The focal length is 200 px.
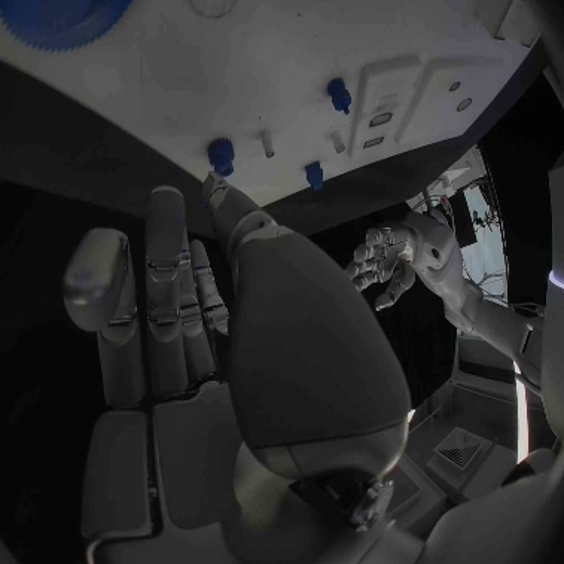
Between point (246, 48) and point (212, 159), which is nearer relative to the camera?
point (246, 48)

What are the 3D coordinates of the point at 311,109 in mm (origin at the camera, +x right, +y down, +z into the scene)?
(27, -109, 137)

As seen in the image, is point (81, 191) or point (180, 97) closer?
point (180, 97)

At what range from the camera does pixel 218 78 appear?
0.286 ft

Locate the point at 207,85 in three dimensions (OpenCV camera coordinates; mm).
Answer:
(-41, -92, 89)

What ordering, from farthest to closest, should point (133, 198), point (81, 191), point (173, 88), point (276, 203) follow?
point (276, 203)
point (133, 198)
point (81, 191)
point (173, 88)

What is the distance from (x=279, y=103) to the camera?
123 mm

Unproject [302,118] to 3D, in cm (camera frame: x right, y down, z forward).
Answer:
(2.0, -10.8, 14.5)

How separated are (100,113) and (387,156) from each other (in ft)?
1.092

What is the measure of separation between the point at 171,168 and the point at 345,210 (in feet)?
1.457

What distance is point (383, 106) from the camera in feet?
0.455

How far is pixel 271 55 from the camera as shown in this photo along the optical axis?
0.277ft

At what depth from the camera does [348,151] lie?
0.699ft

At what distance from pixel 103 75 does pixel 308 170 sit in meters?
0.212

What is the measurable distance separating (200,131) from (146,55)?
6.6cm

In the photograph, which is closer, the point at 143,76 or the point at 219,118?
the point at 143,76

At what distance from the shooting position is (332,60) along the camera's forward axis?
0.316 ft

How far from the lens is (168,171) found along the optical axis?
0.148m

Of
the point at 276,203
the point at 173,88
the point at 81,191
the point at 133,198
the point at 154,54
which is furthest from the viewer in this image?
the point at 276,203

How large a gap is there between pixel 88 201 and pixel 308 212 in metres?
0.383

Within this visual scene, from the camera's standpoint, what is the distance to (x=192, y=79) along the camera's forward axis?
81mm

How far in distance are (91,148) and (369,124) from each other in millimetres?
233

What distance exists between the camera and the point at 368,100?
0.423 ft
